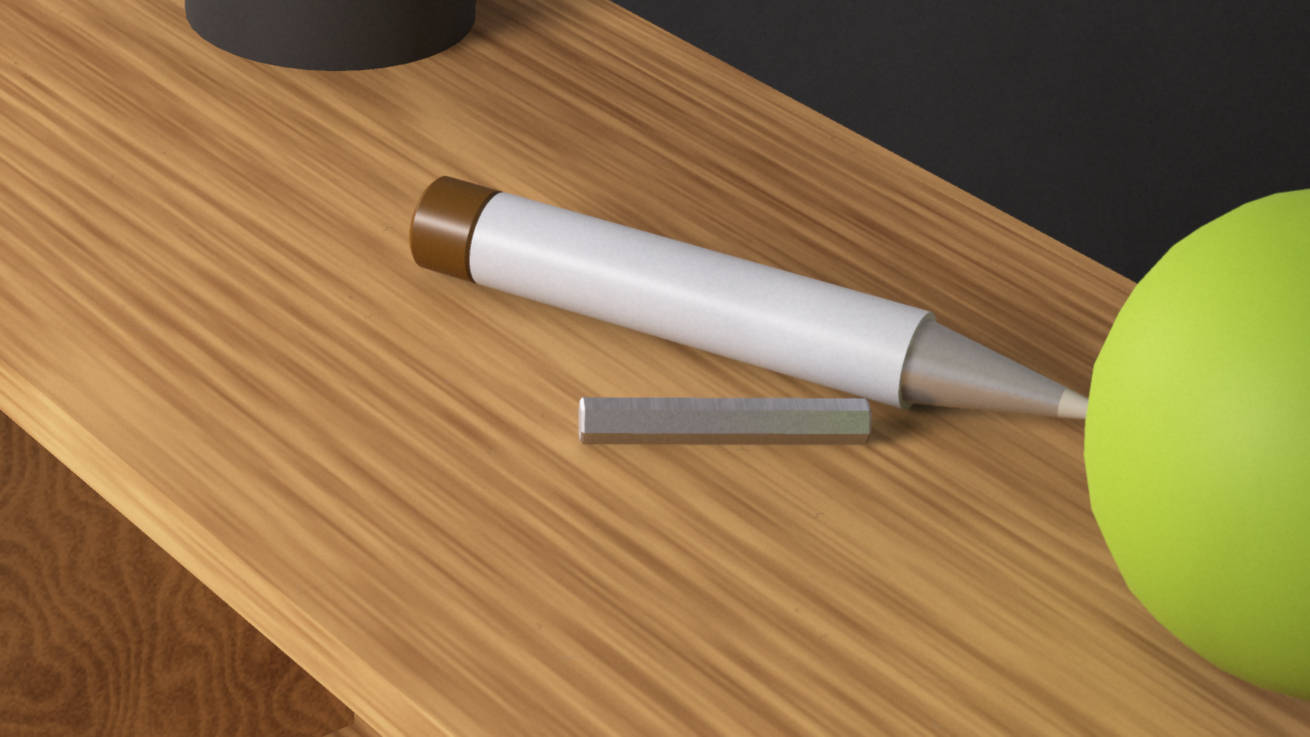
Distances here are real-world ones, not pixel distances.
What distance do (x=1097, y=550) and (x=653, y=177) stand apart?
138 mm

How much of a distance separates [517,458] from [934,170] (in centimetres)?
66.8

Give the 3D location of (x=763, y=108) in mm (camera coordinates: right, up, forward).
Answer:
(21, 51, 583)

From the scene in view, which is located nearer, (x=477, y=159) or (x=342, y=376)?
(x=342, y=376)

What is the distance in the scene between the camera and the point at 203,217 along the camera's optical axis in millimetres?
529

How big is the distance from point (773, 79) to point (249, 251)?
63.1 centimetres

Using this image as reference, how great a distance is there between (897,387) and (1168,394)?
0.087 m

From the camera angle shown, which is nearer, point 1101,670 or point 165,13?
point 1101,670

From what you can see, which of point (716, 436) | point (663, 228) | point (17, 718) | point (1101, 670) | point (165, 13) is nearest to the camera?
point (1101, 670)

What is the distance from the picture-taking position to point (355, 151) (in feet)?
1.823

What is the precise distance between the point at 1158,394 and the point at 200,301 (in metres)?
0.180

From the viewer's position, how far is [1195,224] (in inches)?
42.24

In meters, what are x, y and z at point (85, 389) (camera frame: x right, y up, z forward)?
(-0.092, -0.003, 0.476)

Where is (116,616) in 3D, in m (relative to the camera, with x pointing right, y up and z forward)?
(-0.132, -0.061, 0.724)

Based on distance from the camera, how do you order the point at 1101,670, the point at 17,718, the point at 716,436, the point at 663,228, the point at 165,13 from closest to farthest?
the point at 1101,670 → the point at 716,436 → the point at 663,228 → the point at 165,13 → the point at 17,718

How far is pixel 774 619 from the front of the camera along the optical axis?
432 millimetres

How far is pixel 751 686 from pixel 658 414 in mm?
65

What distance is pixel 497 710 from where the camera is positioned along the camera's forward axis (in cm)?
40.9

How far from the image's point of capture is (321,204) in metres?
0.536

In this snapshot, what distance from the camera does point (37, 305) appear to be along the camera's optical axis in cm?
49.8

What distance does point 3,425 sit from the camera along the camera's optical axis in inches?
26.59

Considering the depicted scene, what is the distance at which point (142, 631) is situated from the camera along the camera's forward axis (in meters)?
0.732
